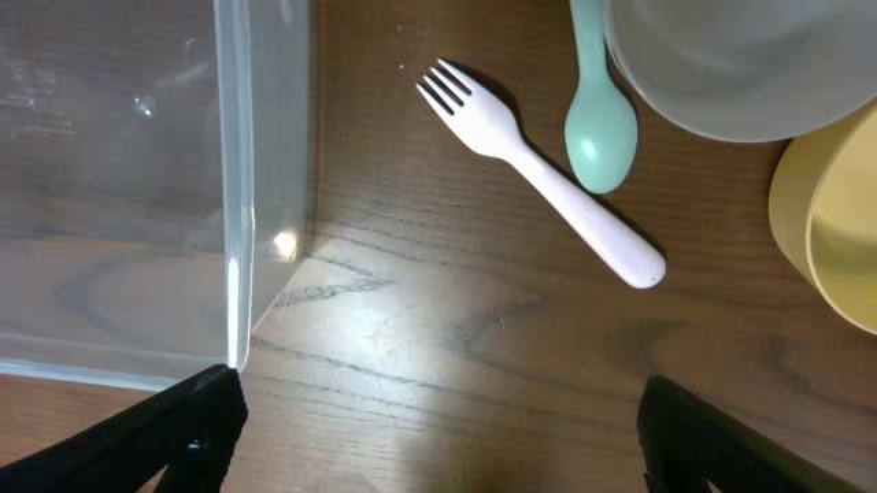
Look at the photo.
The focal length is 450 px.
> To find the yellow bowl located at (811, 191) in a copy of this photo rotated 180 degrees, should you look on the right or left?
left
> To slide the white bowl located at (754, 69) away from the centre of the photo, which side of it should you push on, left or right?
left
